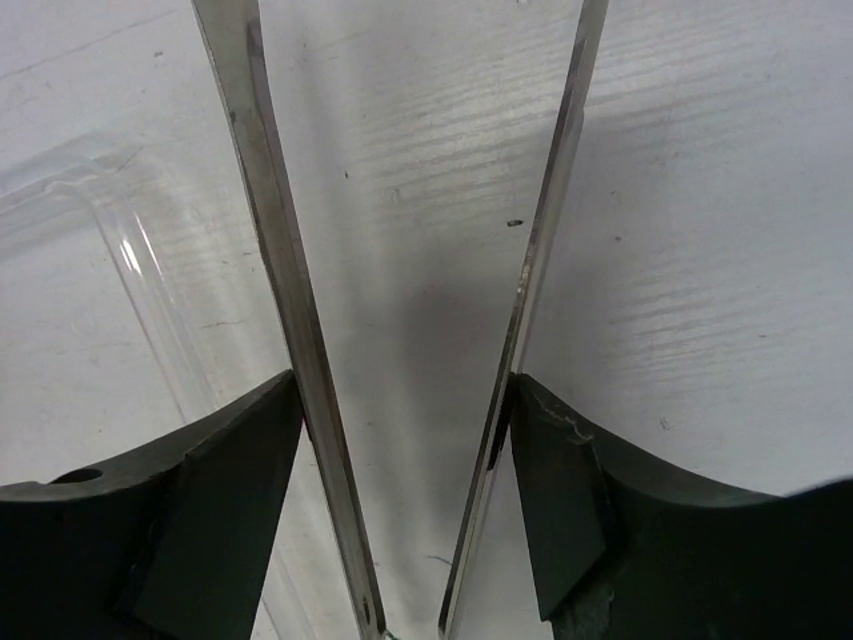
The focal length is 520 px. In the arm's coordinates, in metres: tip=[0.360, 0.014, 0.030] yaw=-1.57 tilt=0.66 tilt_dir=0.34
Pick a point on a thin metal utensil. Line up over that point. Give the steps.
Thin metal utensil: at (591, 23)
Spot straight below the gripper: (421, 365)
Offset right in the picture: about 0.043 m
Offset up in the picture: about 0.095 m
Picture right, in the arm's axes = (cos(yaw), sin(yaw)) = (cos(-1.57), sin(-1.57)) = (0.001, -1.000)
Picture up, in the arm's axes = (-sin(yaw), cos(yaw)) = (1.000, 0.001)
Move = offset right * picture right + offset up * picture up = 0.043 * (0.001, -1.000) + 0.095 * (1.000, 0.001) = (0.095, -0.043) m
Target = tip + move = (0.360, 0.014) + (0.095, -0.043) = (0.455, -0.029) m
Distance to move = sqrt(0.095^2 + (-0.043)^2) = 0.104 m
Lined up to begin with (within 0.02 m)? 0.104 >= 0.02, so no
